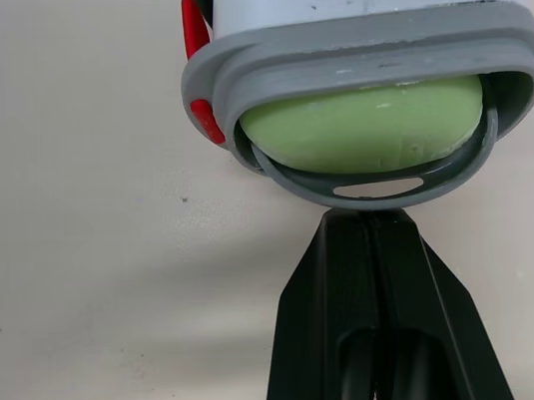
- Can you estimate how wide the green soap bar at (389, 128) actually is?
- 0.6 inches
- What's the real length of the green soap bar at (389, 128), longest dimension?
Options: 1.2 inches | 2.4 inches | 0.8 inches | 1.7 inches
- 1.7 inches
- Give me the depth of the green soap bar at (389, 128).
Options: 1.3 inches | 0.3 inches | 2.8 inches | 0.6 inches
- 2.8 inches
